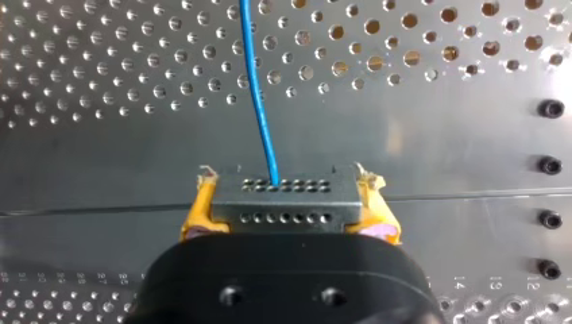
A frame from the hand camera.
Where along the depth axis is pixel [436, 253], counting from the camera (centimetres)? approximately 25.2 centimetres
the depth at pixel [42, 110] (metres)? approximately 0.309 metres
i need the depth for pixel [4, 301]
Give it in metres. approximately 0.361 metres
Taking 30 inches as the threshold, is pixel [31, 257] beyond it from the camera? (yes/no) no
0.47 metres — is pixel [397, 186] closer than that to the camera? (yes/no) yes
